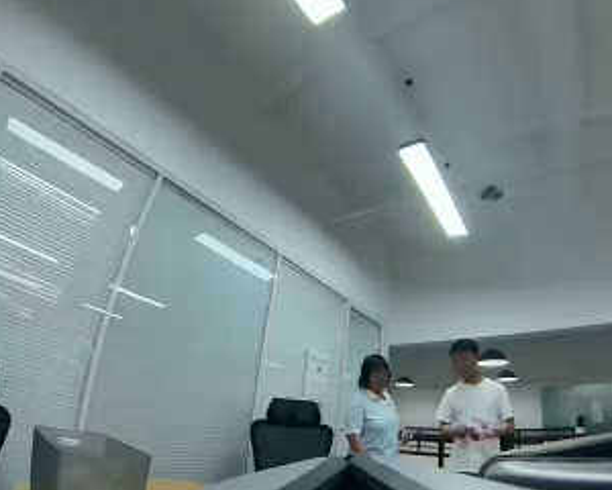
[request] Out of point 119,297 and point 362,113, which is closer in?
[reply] point 119,297
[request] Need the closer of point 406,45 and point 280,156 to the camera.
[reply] point 406,45
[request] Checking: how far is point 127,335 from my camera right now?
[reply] around 1.45 meters
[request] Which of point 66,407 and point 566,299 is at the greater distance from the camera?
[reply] point 566,299
